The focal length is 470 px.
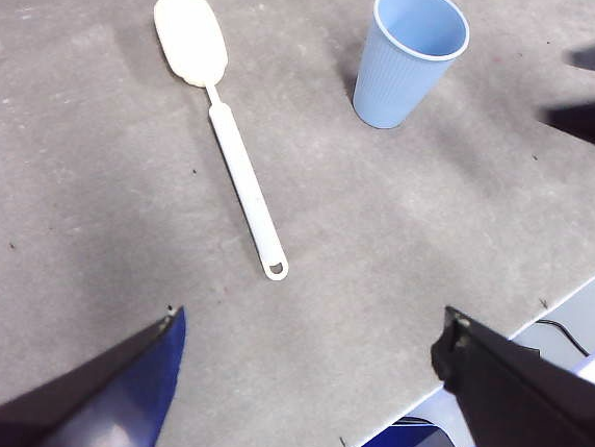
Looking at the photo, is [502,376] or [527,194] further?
[527,194]

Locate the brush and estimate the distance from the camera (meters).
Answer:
(225, 124), 0.413 meters

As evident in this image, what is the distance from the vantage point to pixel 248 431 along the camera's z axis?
1.078 feet

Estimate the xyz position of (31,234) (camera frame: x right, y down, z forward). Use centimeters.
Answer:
(-19.9, 0.9, 36.3)

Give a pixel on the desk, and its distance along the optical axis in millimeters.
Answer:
[99, 187], 389 millimeters

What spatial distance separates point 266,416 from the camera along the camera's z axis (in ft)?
1.099

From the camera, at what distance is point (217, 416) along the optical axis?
330mm

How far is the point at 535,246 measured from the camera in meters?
0.441

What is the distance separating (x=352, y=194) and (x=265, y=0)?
9.82 inches

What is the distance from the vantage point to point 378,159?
45.4cm

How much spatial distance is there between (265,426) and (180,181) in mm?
207

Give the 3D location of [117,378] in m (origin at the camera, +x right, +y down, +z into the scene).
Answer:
(-0.035, 0.030, 0.094)

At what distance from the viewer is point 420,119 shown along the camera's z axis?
0.487 m

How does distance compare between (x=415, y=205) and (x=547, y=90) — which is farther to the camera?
(x=547, y=90)

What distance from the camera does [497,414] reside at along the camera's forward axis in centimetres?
9.9

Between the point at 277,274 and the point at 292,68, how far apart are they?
22.6 cm

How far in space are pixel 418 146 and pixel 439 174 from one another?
0.119 feet

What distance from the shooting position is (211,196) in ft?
1.324

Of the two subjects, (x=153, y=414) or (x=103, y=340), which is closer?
(x=153, y=414)
